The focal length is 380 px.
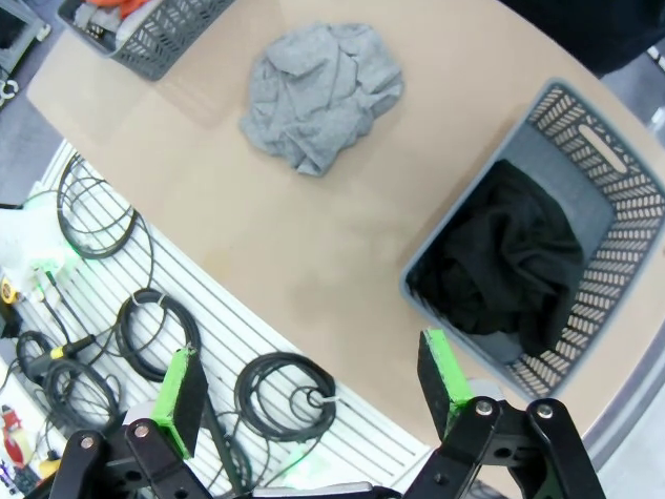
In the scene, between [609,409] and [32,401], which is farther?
[609,409]

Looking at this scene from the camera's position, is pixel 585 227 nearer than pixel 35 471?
Yes

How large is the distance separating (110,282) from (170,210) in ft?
0.973

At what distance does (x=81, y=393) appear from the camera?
68.1 centimetres

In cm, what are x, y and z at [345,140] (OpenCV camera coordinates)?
(1.6, -13.5, 46.0)

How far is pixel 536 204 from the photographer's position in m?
0.349

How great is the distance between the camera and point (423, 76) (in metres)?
0.477

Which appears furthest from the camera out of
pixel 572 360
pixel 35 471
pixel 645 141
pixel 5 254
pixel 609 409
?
pixel 609 409

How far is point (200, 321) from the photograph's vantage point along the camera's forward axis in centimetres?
66.3

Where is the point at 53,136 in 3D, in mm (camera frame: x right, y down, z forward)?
(-1397, -580, 1496)

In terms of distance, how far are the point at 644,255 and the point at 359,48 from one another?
1.445 ft

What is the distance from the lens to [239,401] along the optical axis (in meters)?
0.639

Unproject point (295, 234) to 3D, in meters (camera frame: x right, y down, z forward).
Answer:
(-0.048, -0.019, 0.496)

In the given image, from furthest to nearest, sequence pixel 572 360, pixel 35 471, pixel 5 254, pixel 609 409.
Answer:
pixel 609 409 → pixel 35 471 → pixel 5 254 → pixel 572 360

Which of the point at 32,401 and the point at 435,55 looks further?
the point at 32,401

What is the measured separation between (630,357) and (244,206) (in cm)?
61.7

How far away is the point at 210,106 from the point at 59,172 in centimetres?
48.1

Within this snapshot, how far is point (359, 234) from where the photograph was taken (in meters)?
0.487

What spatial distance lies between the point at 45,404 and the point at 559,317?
1.019 m

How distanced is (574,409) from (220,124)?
0.661 m

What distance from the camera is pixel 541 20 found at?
49.7 centimetres

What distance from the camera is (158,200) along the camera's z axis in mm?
519

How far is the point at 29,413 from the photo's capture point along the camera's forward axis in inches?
25.17
